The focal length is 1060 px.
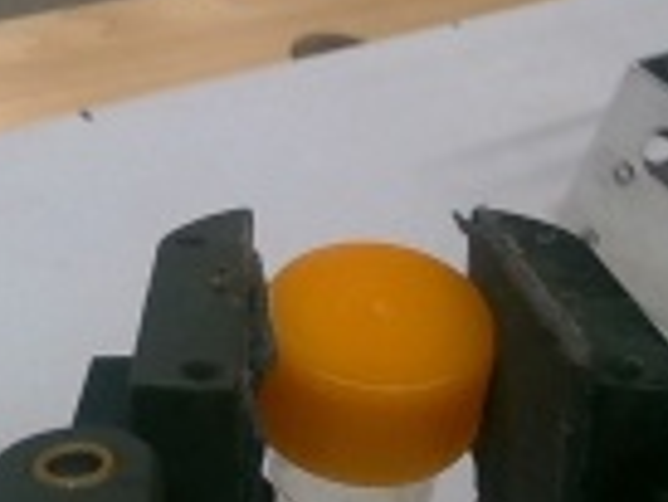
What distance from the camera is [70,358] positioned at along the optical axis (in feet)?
1.011

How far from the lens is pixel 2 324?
31.2 cm

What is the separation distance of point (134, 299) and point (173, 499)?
0.848 ft

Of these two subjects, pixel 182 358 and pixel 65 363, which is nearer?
pixel 182 358

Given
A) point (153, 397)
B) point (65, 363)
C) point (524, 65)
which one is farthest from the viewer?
point (524, 65)

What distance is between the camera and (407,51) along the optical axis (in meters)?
0.485

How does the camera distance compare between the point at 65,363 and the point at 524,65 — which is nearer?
the point at 65,363

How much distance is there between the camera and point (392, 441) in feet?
0.314

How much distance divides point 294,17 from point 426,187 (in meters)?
0.162

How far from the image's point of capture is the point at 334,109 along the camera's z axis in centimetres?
43.6

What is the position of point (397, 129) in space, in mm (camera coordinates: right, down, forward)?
(25, -49, 436)

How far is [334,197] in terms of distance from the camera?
39.4 centimetres

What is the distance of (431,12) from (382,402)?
1.618 feet

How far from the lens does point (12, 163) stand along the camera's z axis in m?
0.368

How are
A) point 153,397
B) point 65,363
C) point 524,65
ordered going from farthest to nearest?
point 524,65 > point 65,363 > point 153,397

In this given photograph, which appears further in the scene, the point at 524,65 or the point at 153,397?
the point at 524,65

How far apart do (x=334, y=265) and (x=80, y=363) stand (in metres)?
0.213

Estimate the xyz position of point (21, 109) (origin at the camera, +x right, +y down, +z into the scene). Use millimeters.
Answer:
(-128, -58, 426)

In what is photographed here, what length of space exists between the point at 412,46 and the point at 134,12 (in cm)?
13.3

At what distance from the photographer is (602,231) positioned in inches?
15.26

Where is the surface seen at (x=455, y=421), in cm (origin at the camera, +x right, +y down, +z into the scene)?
(1.1, 1.6, 9.8)

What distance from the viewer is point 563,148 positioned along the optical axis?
0.452 m

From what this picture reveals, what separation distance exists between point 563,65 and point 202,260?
43.1 centimetres
